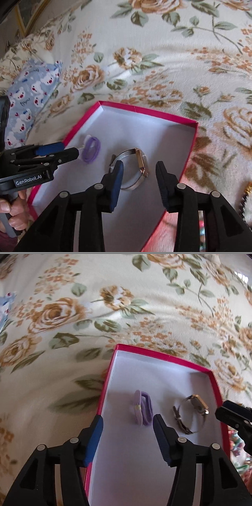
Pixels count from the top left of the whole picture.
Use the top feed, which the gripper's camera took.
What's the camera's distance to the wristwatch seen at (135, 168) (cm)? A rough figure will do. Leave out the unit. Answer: 16
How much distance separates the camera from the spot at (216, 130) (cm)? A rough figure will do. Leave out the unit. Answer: 15
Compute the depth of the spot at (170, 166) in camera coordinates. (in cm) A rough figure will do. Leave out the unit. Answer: 15
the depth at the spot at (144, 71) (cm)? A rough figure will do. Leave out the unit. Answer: 34
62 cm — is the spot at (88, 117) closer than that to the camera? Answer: Yes
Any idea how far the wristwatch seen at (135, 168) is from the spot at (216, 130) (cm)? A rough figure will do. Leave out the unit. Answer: 14
